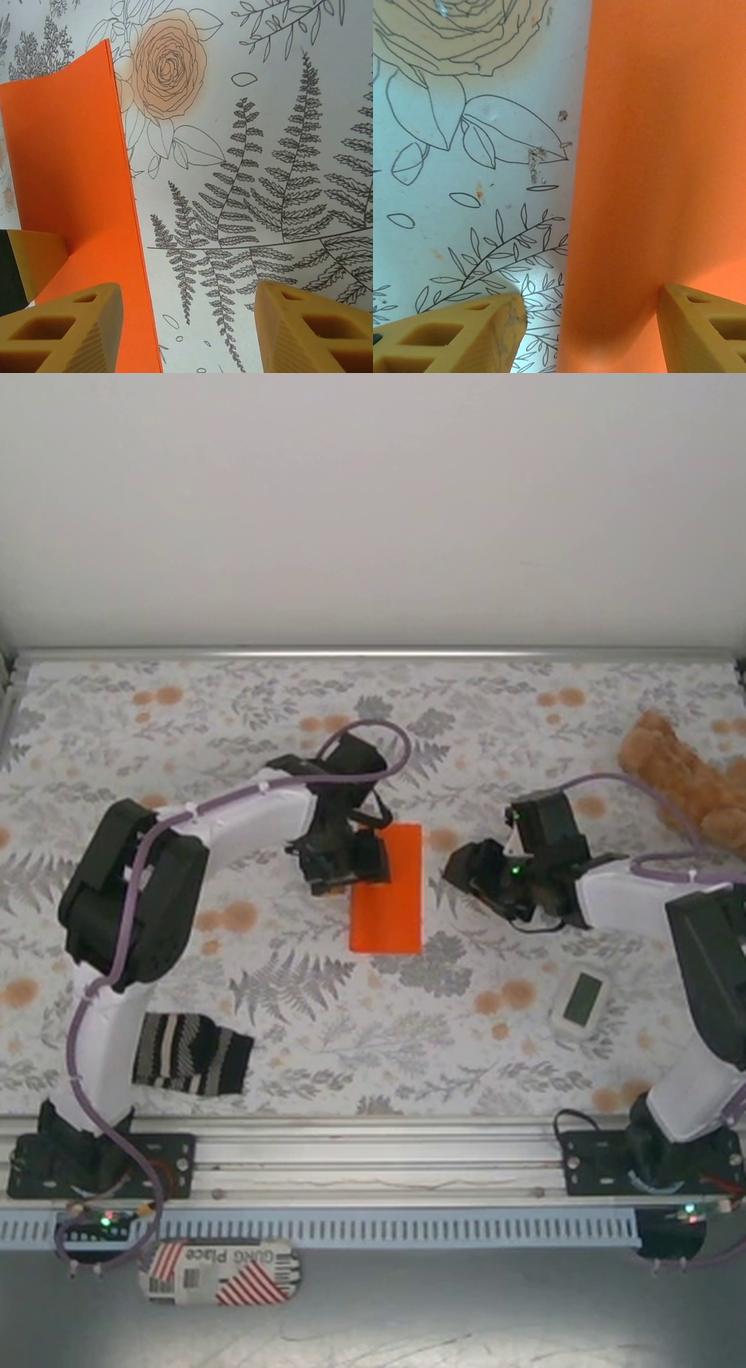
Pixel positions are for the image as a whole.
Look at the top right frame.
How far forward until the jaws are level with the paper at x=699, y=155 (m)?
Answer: 0.009m
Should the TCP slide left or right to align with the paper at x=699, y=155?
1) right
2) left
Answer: 1
